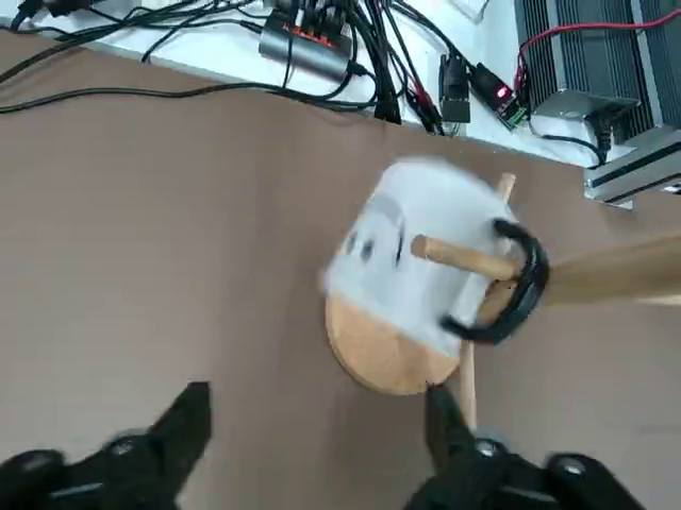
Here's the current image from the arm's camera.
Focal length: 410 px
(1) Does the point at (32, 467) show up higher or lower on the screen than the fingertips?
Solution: lower
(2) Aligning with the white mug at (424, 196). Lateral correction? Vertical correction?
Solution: right 4.8 centimeters / up 7.6 centimeters
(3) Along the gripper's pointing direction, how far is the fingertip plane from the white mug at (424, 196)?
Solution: approximately 6.1 centimeters
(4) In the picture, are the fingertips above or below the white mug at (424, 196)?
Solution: below
